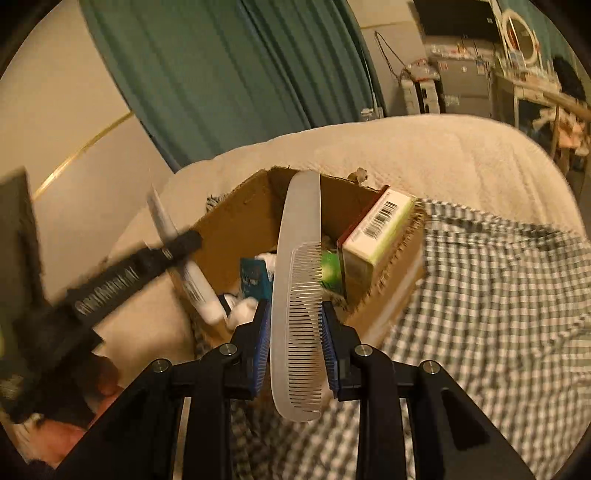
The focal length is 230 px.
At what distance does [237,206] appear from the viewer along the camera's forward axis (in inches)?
10.38

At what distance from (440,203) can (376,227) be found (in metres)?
0.261

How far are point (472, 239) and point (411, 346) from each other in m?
0.193

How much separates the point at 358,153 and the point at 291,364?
43.2 centimetres

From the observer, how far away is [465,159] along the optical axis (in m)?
0.330

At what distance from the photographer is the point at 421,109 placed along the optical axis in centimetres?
121.6

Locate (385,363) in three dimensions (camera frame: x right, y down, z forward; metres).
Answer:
(0.031, 0.040, 0.067)

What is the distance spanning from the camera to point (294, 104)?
6.300ft

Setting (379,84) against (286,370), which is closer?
(286,370)

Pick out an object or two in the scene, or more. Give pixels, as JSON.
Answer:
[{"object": "pale comb", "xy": [297, 295]}]

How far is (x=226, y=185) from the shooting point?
526 millimetres

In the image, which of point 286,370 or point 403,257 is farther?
point 403,257

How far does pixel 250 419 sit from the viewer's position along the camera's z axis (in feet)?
0.718

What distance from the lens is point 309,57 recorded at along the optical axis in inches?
60.00

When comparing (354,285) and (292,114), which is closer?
(354,285)

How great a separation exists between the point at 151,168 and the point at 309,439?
117.2 cm

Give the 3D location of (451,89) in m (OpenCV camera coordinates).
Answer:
(1.081, -1.084, 1.007)

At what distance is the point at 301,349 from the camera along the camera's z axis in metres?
0.104
